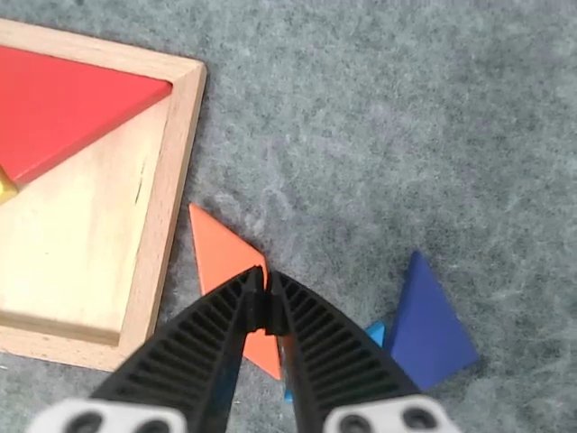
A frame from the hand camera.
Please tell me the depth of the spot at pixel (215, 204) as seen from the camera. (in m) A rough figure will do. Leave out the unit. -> 0.16
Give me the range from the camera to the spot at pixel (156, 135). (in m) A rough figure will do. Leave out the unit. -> 0.16
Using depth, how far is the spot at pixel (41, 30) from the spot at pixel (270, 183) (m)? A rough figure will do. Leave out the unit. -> 0.10
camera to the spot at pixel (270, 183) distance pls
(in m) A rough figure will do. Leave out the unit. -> 0.16
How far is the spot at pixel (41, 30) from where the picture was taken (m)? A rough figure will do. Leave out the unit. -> 0.15
